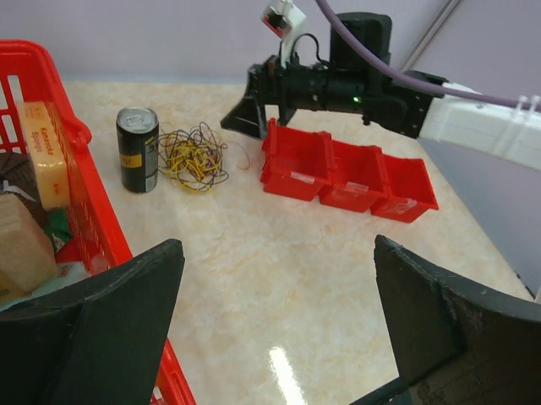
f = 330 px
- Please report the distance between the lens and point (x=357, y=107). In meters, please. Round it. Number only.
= 0.42
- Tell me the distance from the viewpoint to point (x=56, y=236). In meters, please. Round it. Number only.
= 0.42
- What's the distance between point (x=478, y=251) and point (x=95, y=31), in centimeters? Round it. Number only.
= 93
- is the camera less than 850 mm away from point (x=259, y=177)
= Yes
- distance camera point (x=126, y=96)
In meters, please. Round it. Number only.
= 0.67
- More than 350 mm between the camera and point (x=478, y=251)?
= Yes
